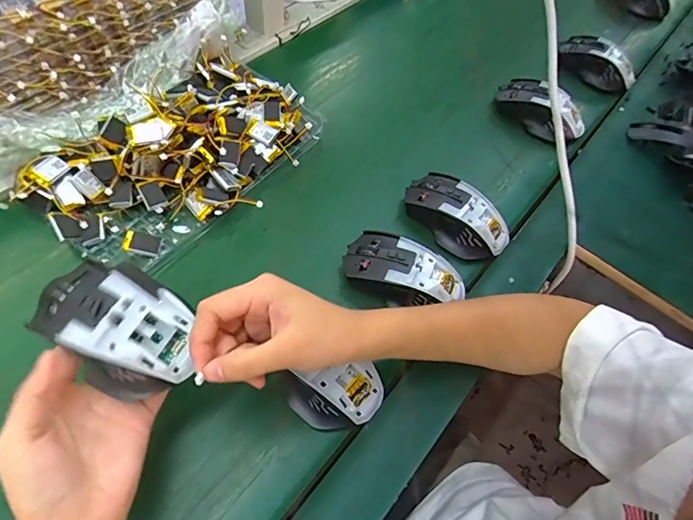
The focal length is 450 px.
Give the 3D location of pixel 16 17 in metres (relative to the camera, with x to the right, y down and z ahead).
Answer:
(-0.289, -0.213, 0.394)

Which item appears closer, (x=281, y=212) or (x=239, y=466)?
(x=239, y=466)

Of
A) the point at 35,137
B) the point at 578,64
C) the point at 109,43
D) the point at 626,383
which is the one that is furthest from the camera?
the point at 578,64

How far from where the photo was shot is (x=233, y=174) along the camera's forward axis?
463 millimetres

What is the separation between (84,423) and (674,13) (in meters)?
0.96

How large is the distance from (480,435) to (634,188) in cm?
78.3

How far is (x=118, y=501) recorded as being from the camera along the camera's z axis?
0.27 meters

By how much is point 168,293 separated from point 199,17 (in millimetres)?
342

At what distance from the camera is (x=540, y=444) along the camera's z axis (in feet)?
3.62

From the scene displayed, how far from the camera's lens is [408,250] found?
41.3 centimetres

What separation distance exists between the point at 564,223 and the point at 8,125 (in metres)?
0.55

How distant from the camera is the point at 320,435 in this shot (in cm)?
35.3

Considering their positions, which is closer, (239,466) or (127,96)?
(239,466)

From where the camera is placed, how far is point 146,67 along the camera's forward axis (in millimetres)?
487

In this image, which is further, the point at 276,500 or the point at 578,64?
the point at 578,64

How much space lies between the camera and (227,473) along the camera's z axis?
0.34 m

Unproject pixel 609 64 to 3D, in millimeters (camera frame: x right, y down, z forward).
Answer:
(356, -264, 601)

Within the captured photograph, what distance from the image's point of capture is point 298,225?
19.18 inches

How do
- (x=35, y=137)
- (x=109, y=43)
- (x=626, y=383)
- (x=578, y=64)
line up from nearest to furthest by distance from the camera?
(x=626, y=383), (x=35, y=137), (x=109, y=43), (x=578, y=64)

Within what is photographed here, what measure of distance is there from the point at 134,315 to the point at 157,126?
0.23 m

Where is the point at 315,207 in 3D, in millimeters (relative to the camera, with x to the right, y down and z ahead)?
(-34, -60, 505)

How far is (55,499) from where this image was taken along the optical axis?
0.24 m

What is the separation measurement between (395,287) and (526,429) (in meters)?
0.92
